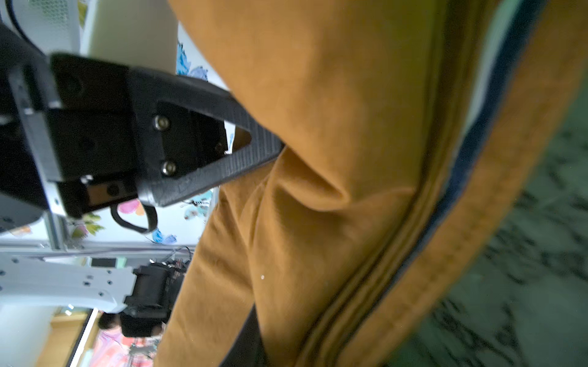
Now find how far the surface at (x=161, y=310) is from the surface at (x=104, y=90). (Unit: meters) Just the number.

0.463

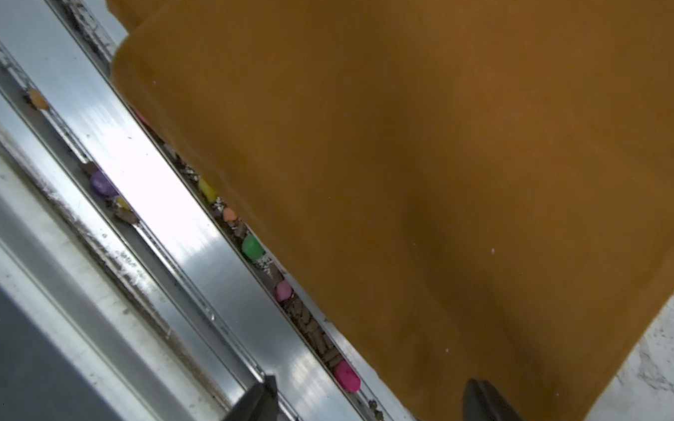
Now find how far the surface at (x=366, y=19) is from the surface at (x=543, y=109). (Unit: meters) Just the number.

0.090

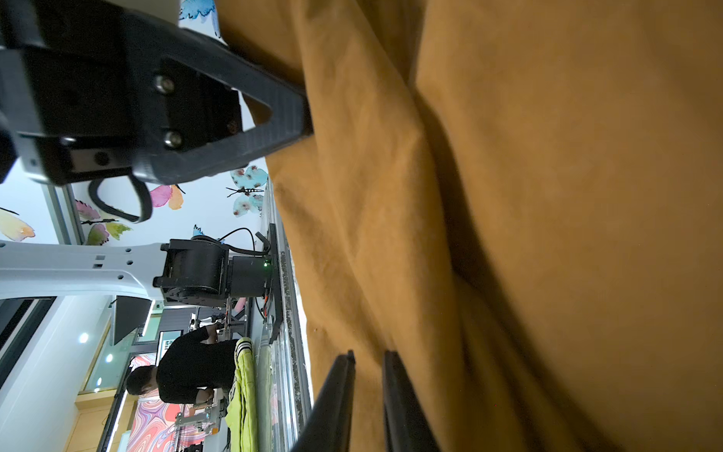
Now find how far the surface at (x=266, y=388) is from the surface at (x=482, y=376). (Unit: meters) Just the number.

0.469

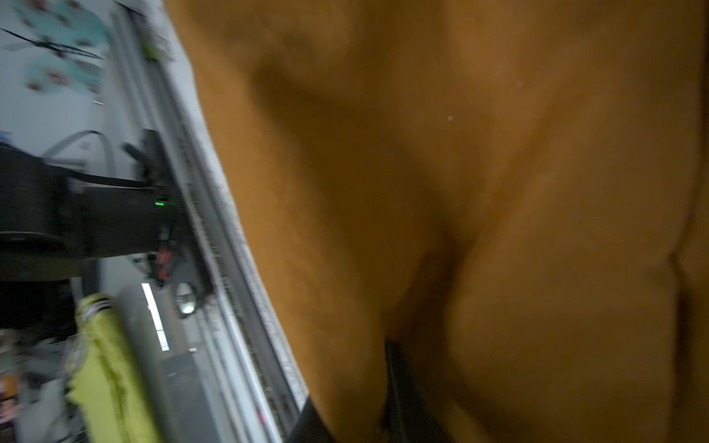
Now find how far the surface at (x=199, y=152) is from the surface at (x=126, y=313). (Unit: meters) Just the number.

0.298

